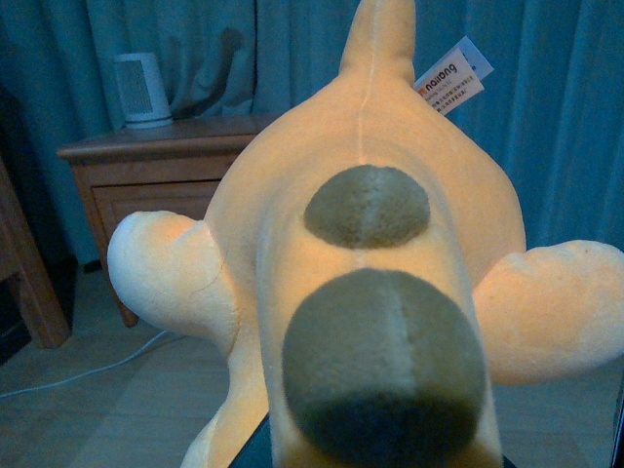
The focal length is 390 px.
1. Point to the yellow-orange plush animal, then give the depth in millimeters. Don't guess: give 'unknown' if it isn't shown.
(370, 292), 61 mm
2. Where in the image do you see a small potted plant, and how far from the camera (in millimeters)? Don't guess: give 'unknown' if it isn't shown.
unknown
3. is the spot at (556, 33) behind the spot at (447, 404) depth-wise
Answer yes or no.
yes
4. For this image, determine the depth of the spot at (456, 335). Use millimeters. Number only.
61
